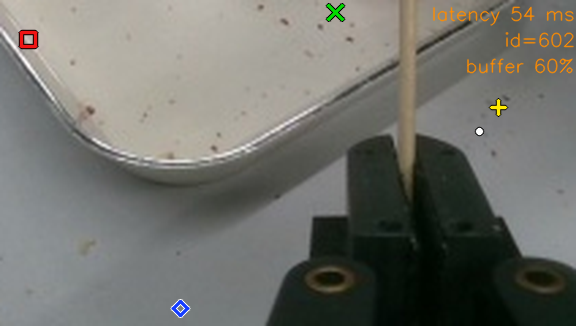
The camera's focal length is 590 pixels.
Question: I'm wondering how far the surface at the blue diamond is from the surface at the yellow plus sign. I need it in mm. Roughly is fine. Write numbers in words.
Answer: one hundred four millimetres

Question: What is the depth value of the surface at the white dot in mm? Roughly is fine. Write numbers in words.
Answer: one hundred sixty-two millimetres

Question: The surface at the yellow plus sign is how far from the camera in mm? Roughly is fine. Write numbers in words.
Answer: one hundred sixty-seven millimetres

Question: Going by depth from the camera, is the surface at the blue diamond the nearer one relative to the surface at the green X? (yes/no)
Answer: yes

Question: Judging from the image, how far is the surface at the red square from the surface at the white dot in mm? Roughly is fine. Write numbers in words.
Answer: one hundred twenty-five millimetres

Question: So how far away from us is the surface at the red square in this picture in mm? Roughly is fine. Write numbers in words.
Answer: one hundred sixty-two millimetres

